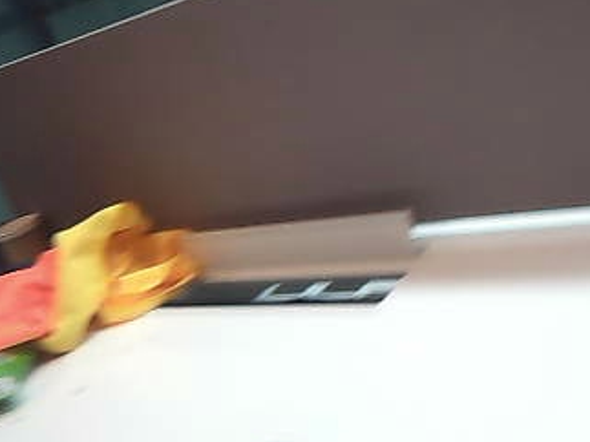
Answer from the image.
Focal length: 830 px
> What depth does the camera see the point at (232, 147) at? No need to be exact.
1022mm
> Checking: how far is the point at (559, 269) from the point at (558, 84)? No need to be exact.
172mm
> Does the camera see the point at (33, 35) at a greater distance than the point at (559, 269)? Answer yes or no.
yes
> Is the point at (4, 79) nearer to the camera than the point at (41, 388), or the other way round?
the point at (41, 388)
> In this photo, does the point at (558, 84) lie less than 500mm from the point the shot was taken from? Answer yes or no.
no
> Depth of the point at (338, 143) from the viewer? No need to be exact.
923mm
